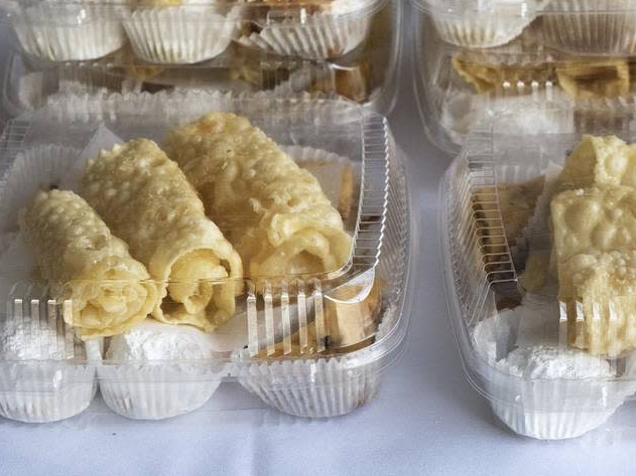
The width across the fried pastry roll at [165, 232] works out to 3.8 cm.
